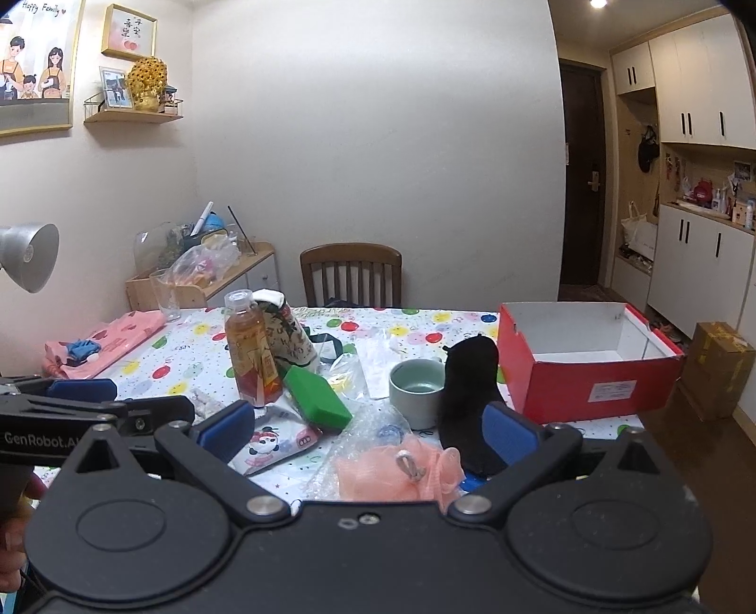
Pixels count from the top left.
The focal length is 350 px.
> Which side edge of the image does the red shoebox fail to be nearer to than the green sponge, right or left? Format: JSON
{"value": "left"}
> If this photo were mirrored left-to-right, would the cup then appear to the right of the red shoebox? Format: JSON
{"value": "yes"}
